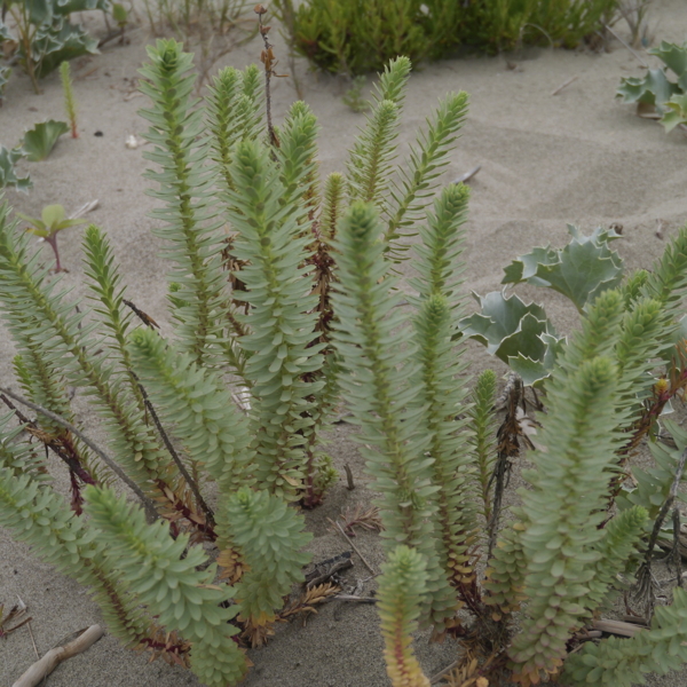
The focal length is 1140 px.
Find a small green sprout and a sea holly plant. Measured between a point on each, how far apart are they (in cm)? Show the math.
Small green sprout: pixel (69, 97), depth: about 133.8 cm
Sea holly plant: pixel (531, 320), depth: about 85.4 cm
Offset in the image plane: about 53.4 cm
Depth offset = 133.8 - 85.4 = 48.4 cm
Total distance = sqrt(offset in the image plane^2 + depth offset^2) = sqrt(53.4^2 + 48.4^2) = 72.1 cm
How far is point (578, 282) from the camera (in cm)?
90.7
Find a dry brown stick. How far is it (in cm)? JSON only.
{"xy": [174, 452], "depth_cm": 67.3}
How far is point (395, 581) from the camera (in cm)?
54.5
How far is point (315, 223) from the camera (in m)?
0.717
